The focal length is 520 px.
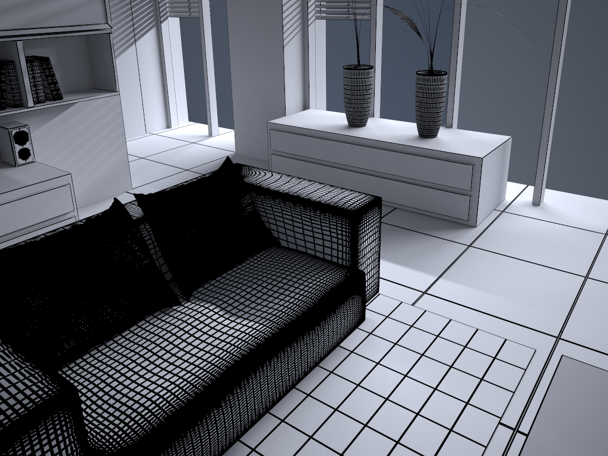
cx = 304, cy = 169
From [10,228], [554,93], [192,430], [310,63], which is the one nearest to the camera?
[192,430]

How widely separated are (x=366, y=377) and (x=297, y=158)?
2.16 meters

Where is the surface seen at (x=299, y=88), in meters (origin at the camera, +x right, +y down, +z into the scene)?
(-0.04, -0.69, 4.40)

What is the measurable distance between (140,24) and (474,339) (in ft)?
14.6

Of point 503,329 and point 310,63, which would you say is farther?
point 310,63

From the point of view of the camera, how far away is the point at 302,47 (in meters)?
4.34

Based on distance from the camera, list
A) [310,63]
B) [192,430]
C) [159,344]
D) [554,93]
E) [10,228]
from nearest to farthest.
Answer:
[192,430], [159,344], [10,228], [554,93], [310,63]

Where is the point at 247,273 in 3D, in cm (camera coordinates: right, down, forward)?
(-23, 43, 216)

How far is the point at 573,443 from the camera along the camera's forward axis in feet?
3.98

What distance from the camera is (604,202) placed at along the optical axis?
3.57m

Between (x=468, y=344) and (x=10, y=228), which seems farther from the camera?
(x=10, y=228)

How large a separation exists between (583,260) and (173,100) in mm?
4299

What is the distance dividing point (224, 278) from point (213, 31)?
8.81 metres

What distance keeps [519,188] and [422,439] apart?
101 inches

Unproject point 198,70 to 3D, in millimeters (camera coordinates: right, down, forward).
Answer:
(-2055, -1927, 10204)

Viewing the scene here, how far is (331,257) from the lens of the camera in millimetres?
2226

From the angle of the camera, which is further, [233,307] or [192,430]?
[233,307]

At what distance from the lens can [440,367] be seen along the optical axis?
79.9 inches

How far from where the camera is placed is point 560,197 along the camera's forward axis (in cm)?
366

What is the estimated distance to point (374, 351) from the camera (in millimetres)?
2127

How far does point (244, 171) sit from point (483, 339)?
4.36 ft

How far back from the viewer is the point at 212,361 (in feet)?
5.33

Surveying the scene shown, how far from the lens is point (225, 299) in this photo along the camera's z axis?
6.45 ft
